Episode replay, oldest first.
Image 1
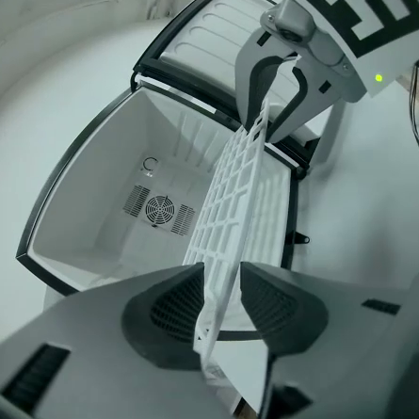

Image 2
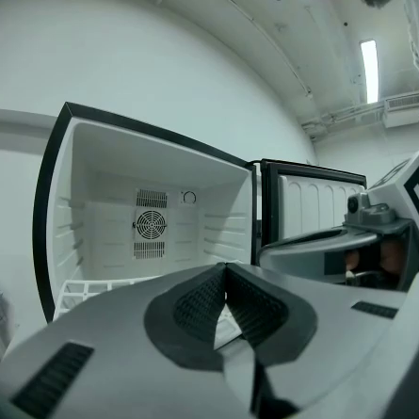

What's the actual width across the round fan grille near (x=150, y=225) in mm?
82 mm
